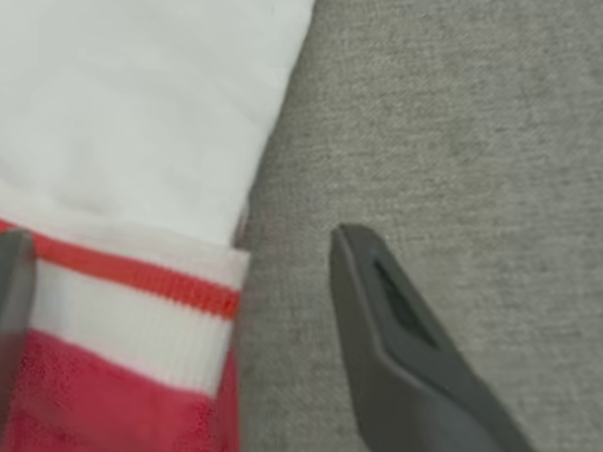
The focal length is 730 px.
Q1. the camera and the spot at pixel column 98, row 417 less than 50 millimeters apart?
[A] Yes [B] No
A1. [B] No

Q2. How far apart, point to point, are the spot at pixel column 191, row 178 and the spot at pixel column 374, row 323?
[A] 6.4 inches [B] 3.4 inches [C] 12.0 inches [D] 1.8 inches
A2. [D] 1.8 inches

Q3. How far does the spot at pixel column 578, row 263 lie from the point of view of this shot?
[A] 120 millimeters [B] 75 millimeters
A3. [A] 120 millimeters

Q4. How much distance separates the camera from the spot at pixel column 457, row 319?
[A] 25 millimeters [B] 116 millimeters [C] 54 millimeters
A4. [B] 116 millimeters

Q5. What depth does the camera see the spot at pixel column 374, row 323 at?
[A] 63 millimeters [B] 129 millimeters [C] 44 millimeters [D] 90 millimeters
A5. [D] 90 millimeters

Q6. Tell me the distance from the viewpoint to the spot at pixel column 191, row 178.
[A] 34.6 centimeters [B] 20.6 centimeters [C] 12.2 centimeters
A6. [C] 12.2 centimeters

